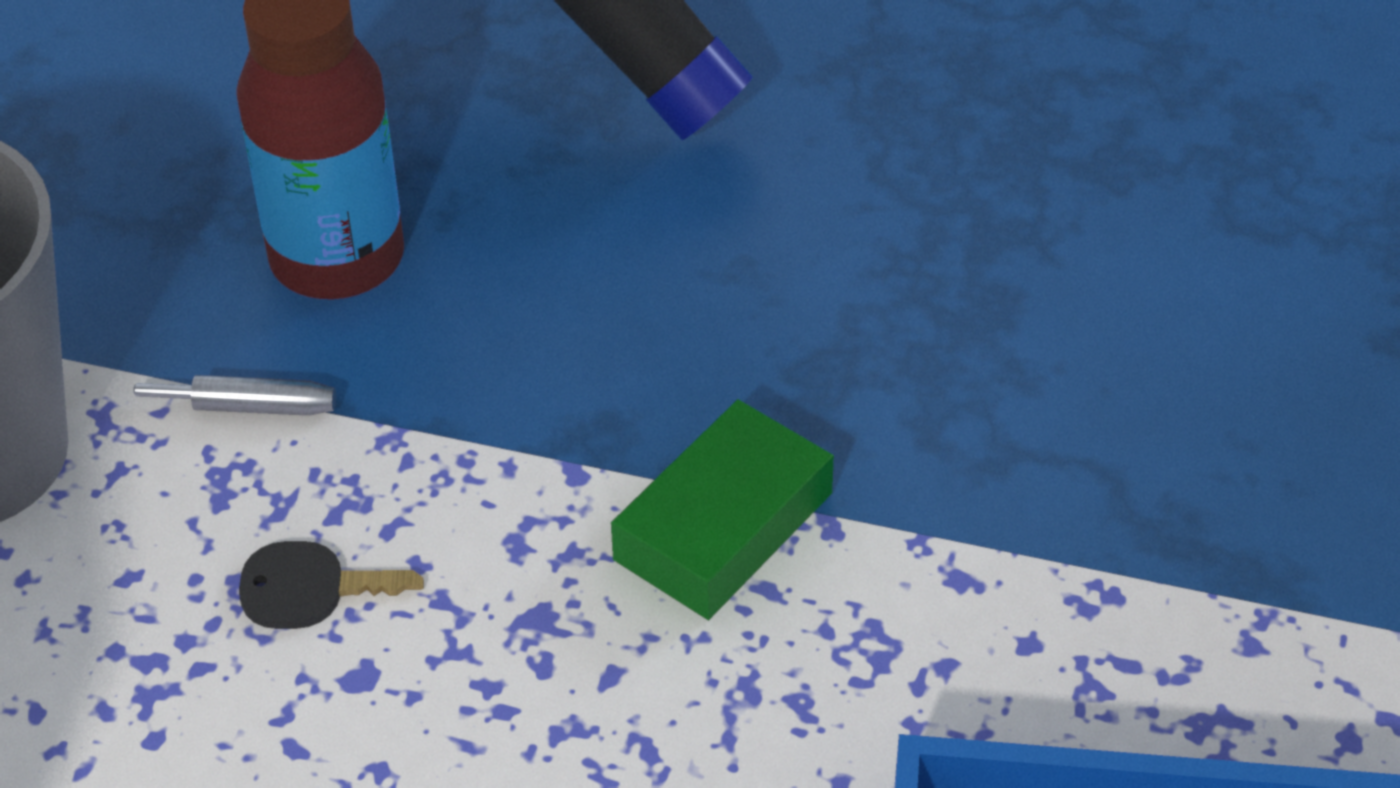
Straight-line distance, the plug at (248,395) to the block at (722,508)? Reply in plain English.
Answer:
The actual distance between the plug at (248,395) and the block at (722,508) is close to 14.6 cm.
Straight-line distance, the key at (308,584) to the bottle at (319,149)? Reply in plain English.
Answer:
The actual distance between the key at (308,584) and the bottle at (319,149) is close to 12.6 cm.
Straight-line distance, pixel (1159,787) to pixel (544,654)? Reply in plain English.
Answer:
The actual distance between pixel (1159,787) and pixel (544,654) is close to 17.0 cm.
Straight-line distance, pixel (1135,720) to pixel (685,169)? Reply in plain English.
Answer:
The actual distance between pixel (1135,720) and pixel (685,169) is close to 24.3 cm.
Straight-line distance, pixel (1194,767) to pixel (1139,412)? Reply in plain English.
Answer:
The actual distance between pixel (1194,767) and pixel (1139,412) is close to 15.0 cm.
